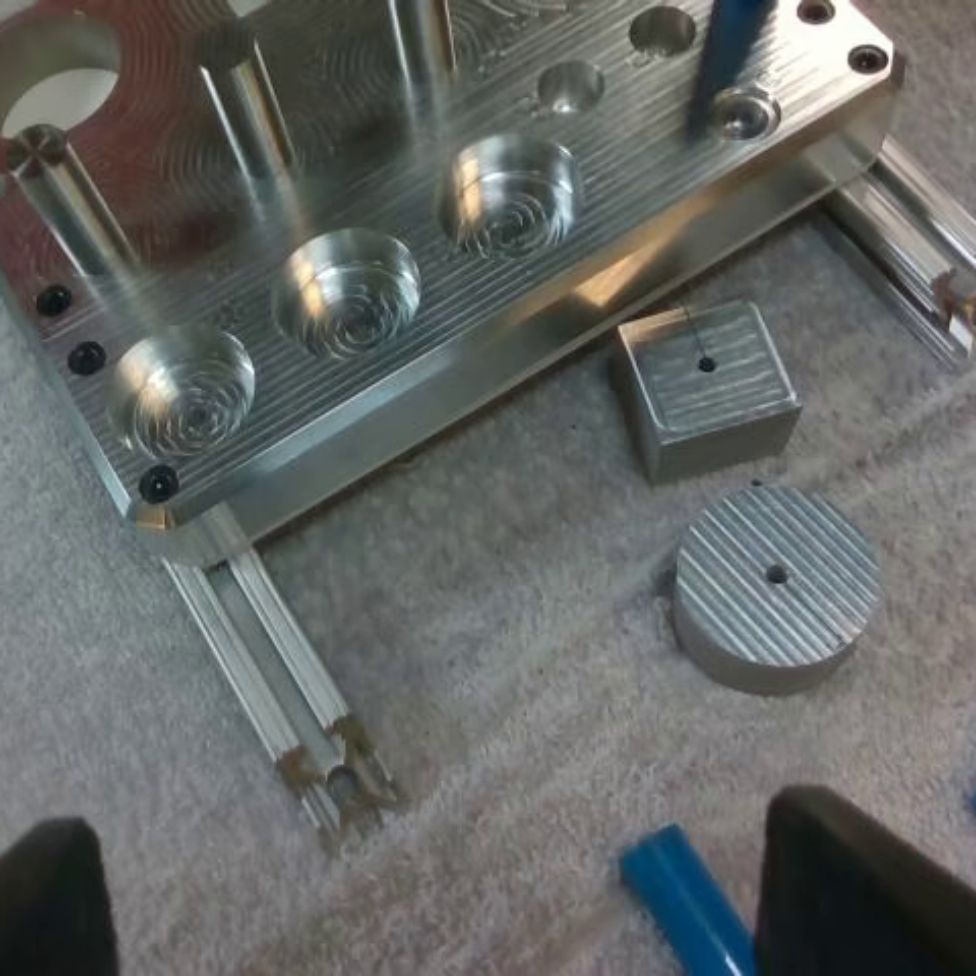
If the robot picked up the grey round disc, it would carry it to the cylinder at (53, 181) by moving it to the left in the frame.
Vertical direction of the cylinder from the grey round disc in the frame: up
